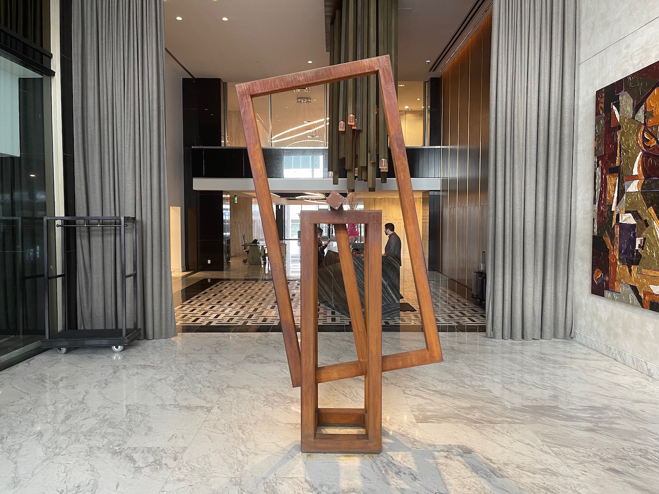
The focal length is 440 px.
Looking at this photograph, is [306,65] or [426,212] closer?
[306,65]

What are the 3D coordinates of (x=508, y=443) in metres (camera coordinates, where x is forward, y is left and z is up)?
(2.30, -0.95, -1.04)

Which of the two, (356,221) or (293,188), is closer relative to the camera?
(356,221)

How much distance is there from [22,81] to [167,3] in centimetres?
280

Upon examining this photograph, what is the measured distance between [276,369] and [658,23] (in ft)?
12.7

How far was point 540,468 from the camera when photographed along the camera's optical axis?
6.77 ft

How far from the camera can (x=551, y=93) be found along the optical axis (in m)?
4.25

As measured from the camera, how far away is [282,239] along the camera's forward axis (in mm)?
20000

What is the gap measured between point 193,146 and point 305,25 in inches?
174

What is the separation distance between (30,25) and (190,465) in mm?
4021

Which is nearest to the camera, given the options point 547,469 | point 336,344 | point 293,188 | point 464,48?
point 547,469

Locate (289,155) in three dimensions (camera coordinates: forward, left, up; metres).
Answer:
(9.88, 0.90, 2.08)

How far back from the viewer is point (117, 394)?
2.98 metres

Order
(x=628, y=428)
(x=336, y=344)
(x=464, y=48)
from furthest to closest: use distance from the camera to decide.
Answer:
(x=464, y=48)
(x=336, y=344)
(x=628, y=428)

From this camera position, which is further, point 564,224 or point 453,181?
point 453,181

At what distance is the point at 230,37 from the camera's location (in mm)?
7273

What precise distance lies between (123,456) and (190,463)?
356 millimetres

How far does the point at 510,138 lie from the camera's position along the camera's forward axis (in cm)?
429

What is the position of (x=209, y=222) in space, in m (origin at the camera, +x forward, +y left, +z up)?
(10.52, 2.89, 0.59)

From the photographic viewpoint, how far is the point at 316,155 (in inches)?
387

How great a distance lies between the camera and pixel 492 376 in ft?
10.9

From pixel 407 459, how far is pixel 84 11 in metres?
4.86

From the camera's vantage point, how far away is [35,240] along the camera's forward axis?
399cm
